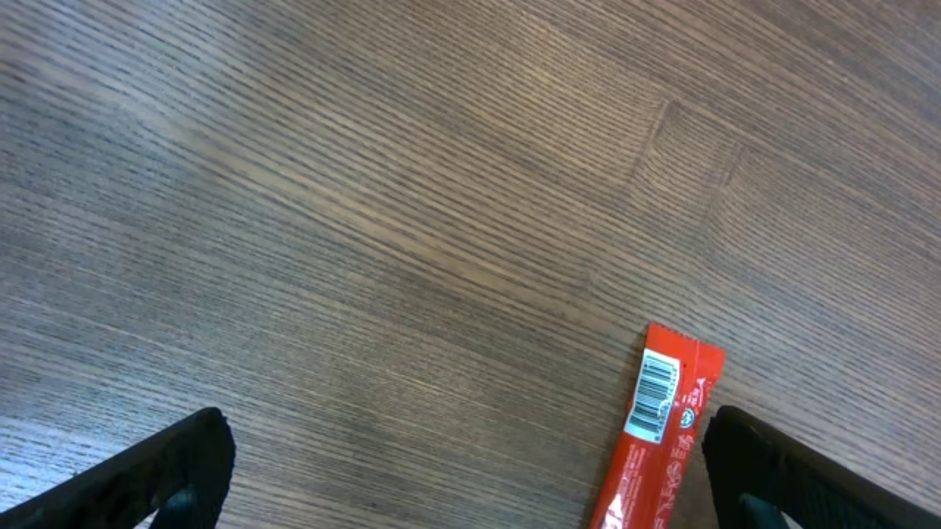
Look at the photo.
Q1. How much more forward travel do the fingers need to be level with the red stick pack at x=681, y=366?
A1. About 77 millimetres along the axis.

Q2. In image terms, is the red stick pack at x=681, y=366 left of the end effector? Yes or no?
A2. No.

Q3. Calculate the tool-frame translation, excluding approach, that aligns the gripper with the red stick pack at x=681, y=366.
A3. Shift 81 millimetres right and 43 millimetres down.

